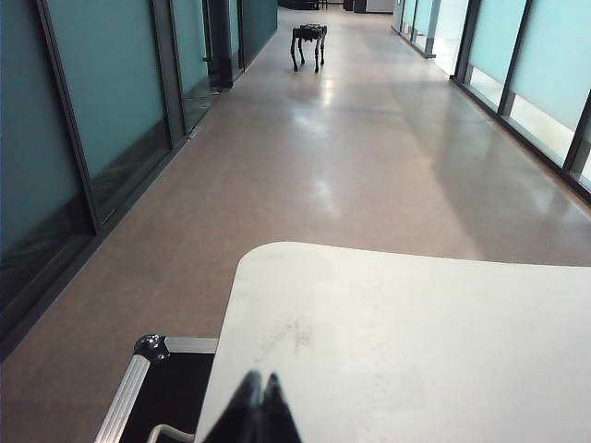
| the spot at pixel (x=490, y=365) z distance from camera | 0.29 meters |
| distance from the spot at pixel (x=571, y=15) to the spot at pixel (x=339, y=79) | 2.32 meters |
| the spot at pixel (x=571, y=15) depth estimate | 2.34 meters |
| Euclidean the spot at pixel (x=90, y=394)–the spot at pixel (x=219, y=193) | 1.19 meters |
